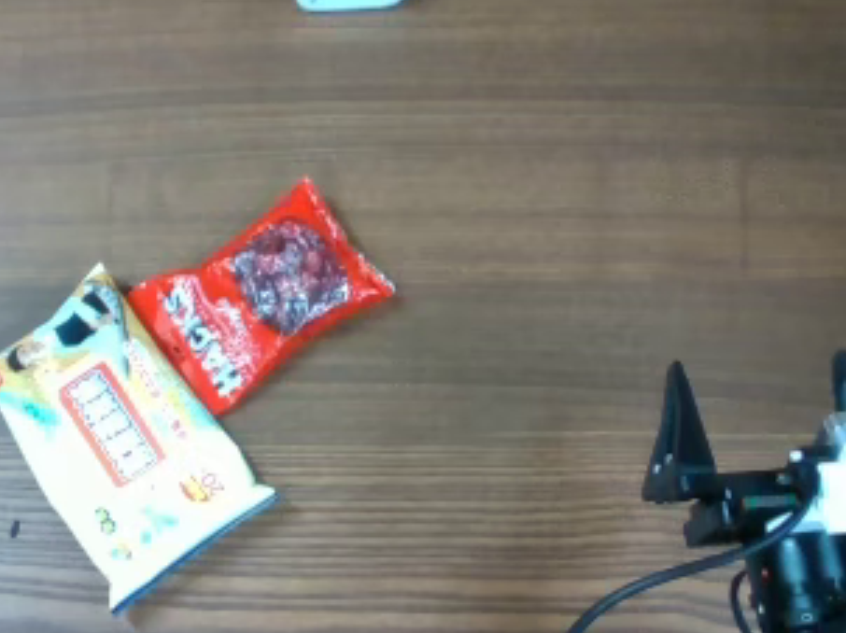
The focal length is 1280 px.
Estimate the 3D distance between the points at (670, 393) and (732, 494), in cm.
7.9
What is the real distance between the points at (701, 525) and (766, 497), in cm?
4.2
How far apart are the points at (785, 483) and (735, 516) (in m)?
0.034
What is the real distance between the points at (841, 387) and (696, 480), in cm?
13.0
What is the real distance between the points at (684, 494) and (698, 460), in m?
0.024
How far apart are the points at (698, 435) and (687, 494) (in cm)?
3.3
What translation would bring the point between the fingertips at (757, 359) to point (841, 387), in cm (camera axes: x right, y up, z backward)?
4.9, -1.6, 0.0
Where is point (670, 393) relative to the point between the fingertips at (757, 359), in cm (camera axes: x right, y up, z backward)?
-5.2, -1.9, 0.5
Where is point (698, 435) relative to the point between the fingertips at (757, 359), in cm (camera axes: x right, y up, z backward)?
-4.8, -4.1, 4.5
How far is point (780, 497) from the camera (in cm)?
67.8
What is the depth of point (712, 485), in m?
0.685
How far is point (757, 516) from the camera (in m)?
0.675
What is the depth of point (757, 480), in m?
0.680
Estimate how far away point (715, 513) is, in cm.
68.4
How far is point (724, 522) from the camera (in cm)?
67.7
